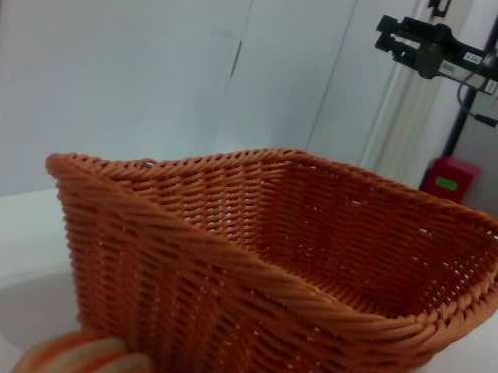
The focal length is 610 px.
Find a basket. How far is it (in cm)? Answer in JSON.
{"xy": [283, 278], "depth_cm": 22.0}
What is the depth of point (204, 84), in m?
0.684
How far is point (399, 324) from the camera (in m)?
0.211
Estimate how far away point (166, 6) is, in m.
0.574
